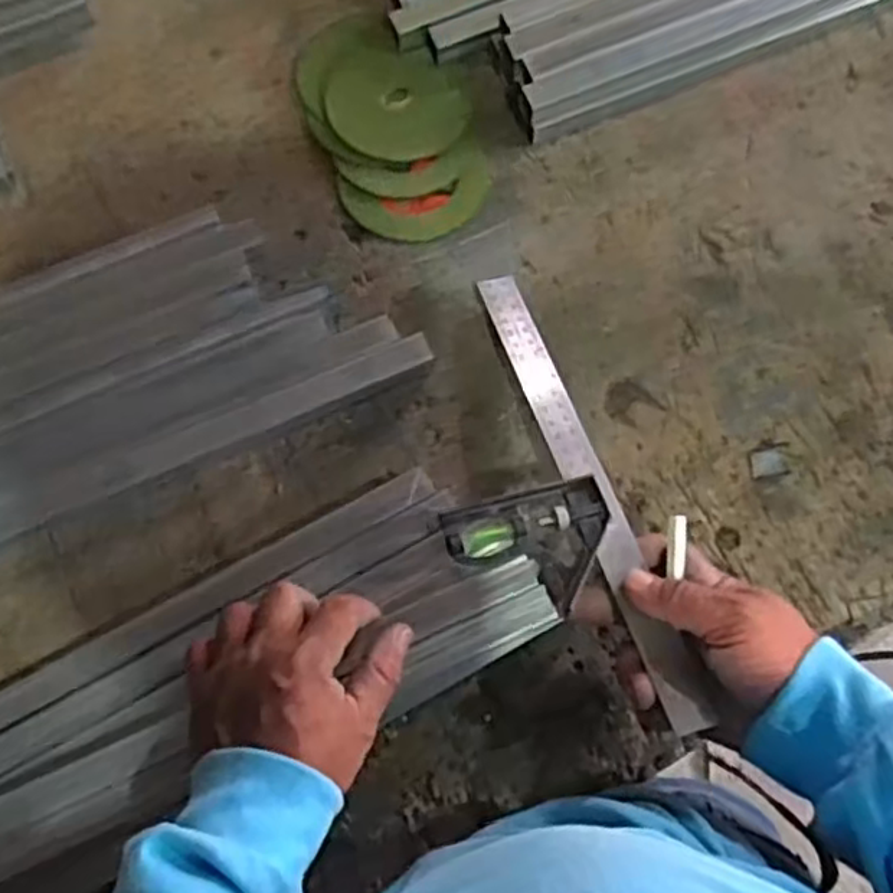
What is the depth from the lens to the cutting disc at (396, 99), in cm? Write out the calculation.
Edge pixels: (323, 106), (471, 106)
Physical size parallel to the image plane ≈ 10.5 cm
Size in pixels = 471 - 323 = 148 px
Focal length ≈ 870 px
Depth = focal length · physical size / size in pixels = 870 · 10.5 / 148 = 61.7 cm
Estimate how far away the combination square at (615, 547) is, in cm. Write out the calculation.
Edge pixels: (499, 278), (702, 729)
Physical size parallel to the image plane ≈ 28.6 cm
Size in pixels = √((702 - 499)² + (729 - 278)²) = 495 px
Depth = focal length · physical size / size in pixels = 870 · 28.6 / 495 = 50.3 cm
